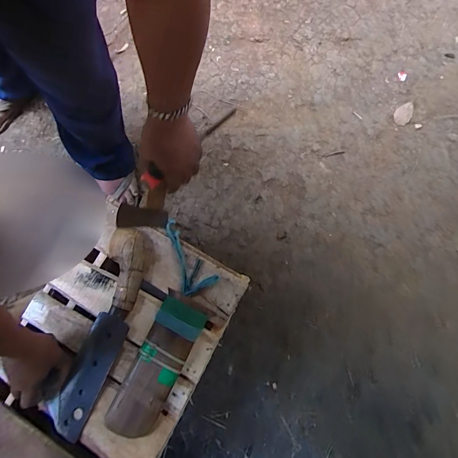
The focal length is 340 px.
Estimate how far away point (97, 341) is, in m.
0.63
